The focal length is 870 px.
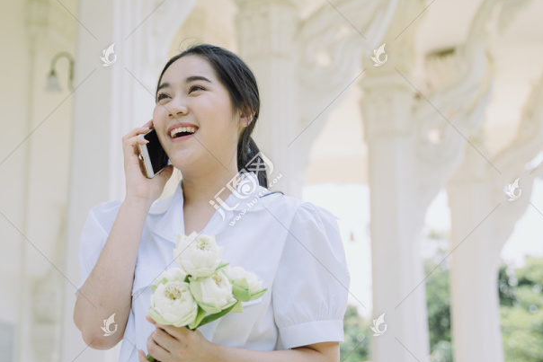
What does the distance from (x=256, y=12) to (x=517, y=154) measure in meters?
4.30

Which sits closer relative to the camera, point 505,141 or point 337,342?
point 337,342

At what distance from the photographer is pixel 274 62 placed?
524cm

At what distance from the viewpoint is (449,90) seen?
25.4ft

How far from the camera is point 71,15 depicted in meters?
6.27

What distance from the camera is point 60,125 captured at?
622cm

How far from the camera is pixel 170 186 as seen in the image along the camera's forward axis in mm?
5397

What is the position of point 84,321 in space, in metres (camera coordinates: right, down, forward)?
(-0.41, 0.31, 1.88)

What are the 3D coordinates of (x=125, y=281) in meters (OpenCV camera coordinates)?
(-0.32, 0.22, 1.89)

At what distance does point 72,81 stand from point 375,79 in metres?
3.17

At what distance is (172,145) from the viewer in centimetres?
201

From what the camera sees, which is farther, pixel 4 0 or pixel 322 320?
pixel 4 0

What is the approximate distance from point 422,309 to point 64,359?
4.78m

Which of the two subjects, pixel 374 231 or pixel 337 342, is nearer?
pixel 337 342

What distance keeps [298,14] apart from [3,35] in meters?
2.02

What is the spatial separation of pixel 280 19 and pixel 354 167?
7.78 m

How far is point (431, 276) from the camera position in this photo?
21.1 m

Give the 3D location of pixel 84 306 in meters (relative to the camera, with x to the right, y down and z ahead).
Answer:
(-0.41, 0.28, 1.88)

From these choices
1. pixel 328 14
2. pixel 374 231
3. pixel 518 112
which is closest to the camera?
pixel 328 14

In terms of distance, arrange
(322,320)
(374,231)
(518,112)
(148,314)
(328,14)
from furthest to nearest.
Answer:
(518,112)
(374,231)
(328,14)
(322,320)
(148,314)

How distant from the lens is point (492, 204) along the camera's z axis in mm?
9142

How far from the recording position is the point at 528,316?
1670 centimetres

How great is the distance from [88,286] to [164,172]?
376 millimetres
